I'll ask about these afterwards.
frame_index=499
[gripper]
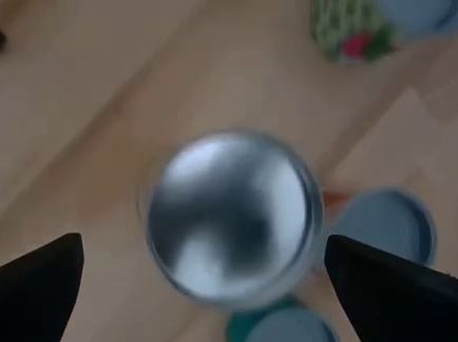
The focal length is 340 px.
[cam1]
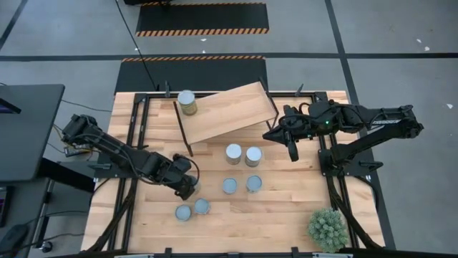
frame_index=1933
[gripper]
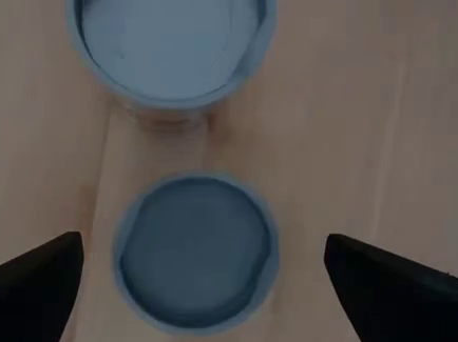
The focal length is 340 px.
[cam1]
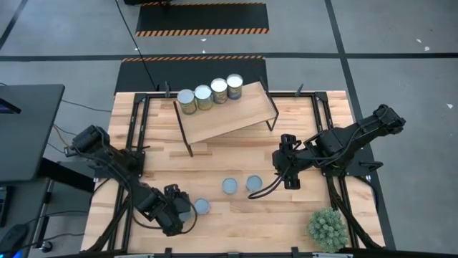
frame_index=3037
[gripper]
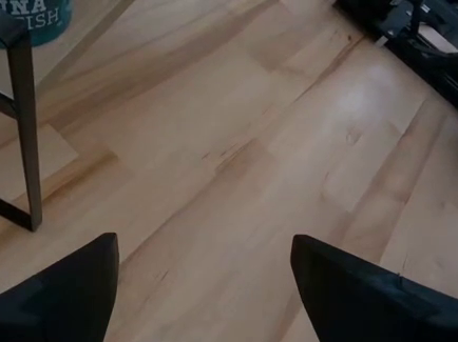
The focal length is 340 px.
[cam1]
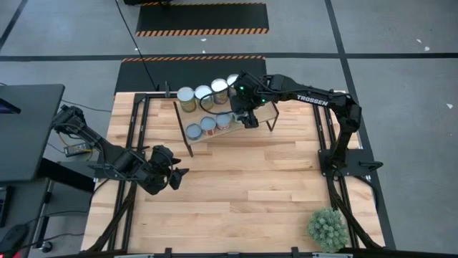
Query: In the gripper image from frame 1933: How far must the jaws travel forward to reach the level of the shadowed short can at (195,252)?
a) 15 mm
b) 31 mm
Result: b
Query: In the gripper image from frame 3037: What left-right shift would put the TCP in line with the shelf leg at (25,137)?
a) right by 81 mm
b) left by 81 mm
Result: b
